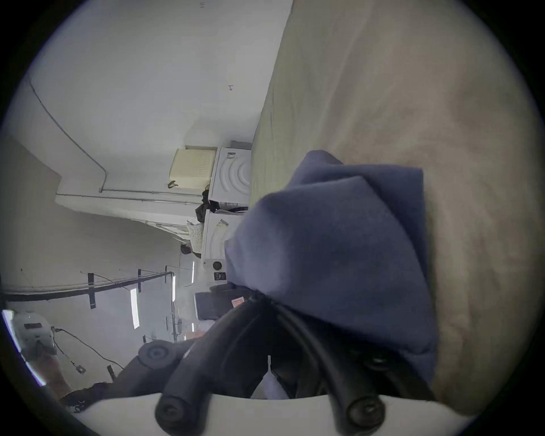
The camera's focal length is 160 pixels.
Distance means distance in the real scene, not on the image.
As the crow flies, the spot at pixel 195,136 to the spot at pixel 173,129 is 0.24 m.
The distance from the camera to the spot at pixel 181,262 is 6.07 m.
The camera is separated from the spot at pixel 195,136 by 1.38 m.
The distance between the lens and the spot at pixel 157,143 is 1.38 m.
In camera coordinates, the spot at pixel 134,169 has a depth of 1.78 m.
